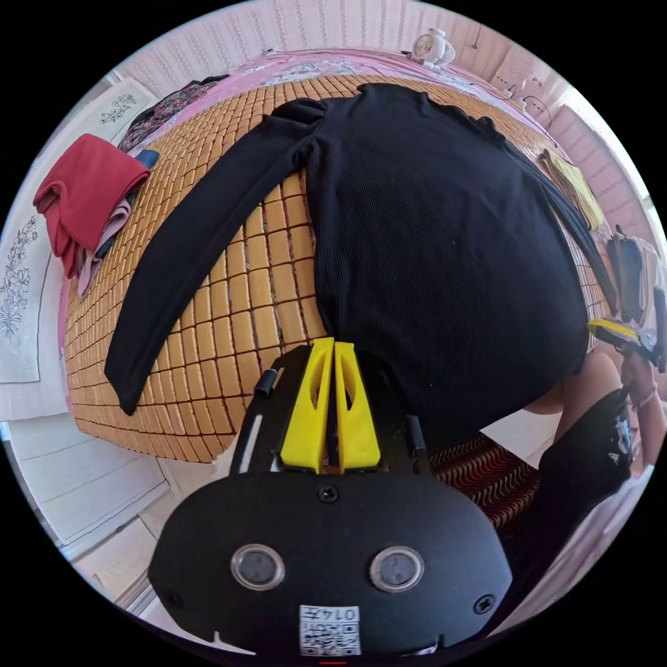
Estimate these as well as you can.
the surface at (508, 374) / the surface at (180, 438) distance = 42.0 cm
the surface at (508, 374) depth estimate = 17.8 cm
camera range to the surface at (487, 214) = 18.6 cm
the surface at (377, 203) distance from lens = 18.8 cm
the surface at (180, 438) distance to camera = 18.7 cm
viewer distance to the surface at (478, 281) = 18.3 cm
